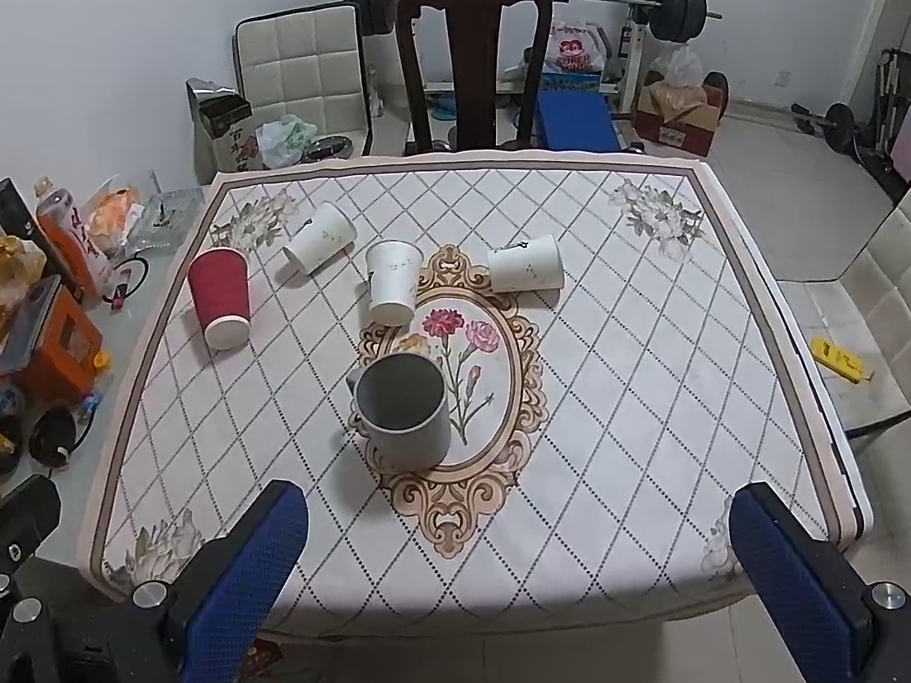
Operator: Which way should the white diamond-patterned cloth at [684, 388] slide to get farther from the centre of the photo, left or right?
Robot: right
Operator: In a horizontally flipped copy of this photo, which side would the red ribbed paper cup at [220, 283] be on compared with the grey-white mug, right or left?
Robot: right
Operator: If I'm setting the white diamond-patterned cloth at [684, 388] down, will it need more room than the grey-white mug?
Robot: yes
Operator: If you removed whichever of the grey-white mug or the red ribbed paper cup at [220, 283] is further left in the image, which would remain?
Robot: the grey-white mug
